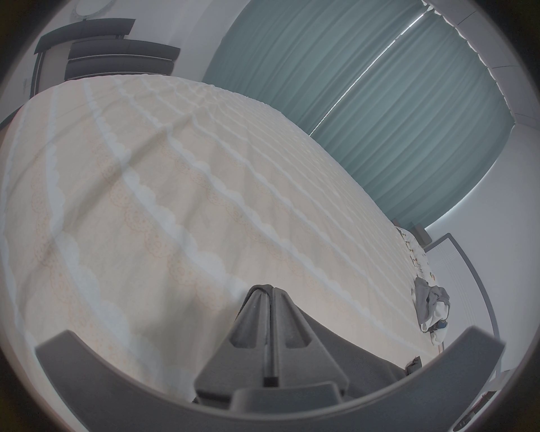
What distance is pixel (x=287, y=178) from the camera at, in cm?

About 27.6 cm.

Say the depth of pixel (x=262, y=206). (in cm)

About 18.5 cm.

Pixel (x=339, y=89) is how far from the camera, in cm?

About 101.9 cm.

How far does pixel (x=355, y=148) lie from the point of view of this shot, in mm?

About 1238 mm.

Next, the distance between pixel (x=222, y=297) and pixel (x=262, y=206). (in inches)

About 4.6 in.

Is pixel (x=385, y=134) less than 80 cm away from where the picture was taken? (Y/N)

N.

